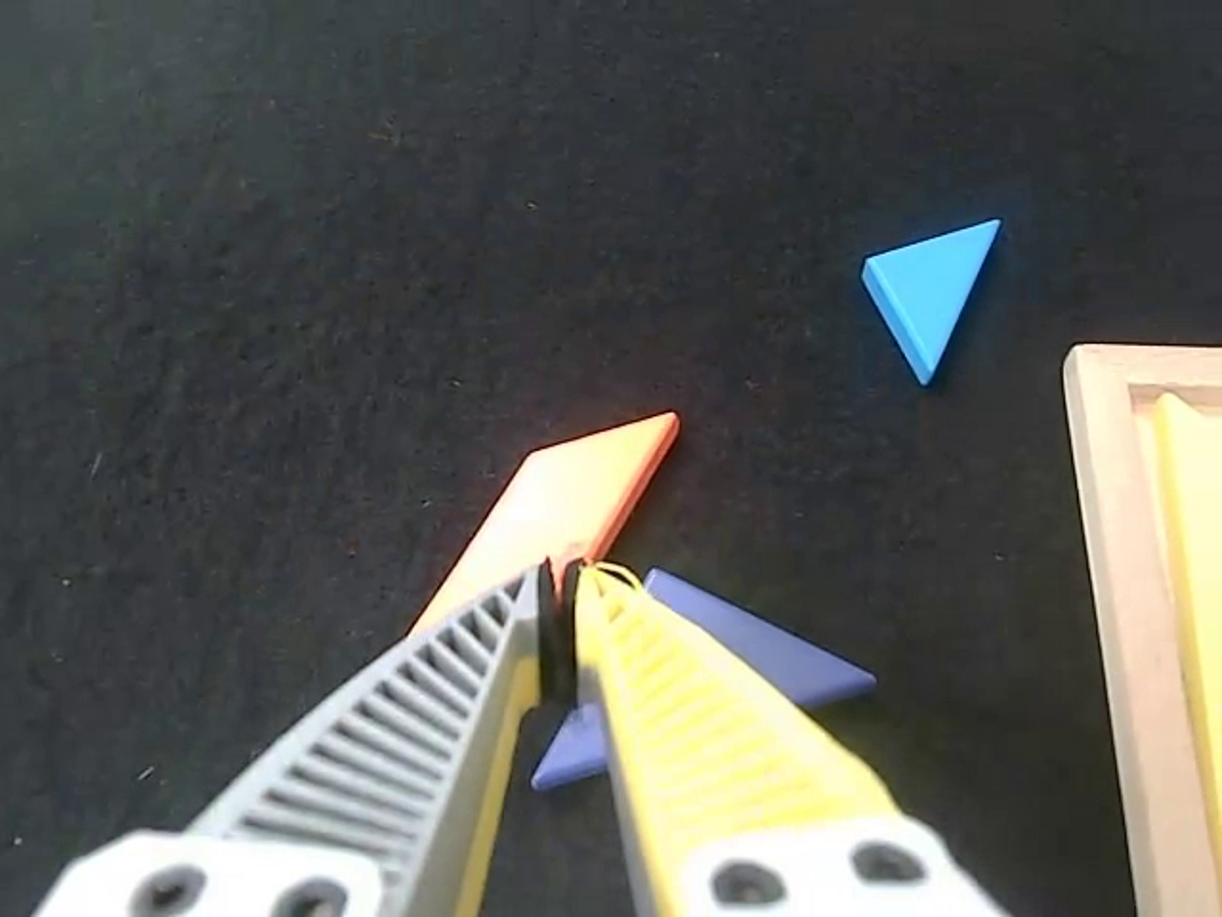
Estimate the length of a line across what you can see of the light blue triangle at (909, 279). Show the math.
Real span: about 2.5 cm
Edge pixels: (865, 260), (964, 304)
Span in the image = sqrt((964 - 865)^2 + (304 - 260)^2) = 108 px
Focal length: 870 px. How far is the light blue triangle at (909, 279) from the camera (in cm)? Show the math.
Distance from the camera = focal length * real span / span in the image = 870 * 2.5 / 108 = 20.1 cm
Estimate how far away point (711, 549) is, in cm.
18.6
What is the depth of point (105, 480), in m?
0.22
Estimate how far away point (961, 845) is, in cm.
15.5
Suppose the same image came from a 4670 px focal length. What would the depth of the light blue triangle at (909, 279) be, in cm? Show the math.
Distance from the camera = focal length * real span / span in the image = 4670 * 2.5 / 108 = 108.1 cm
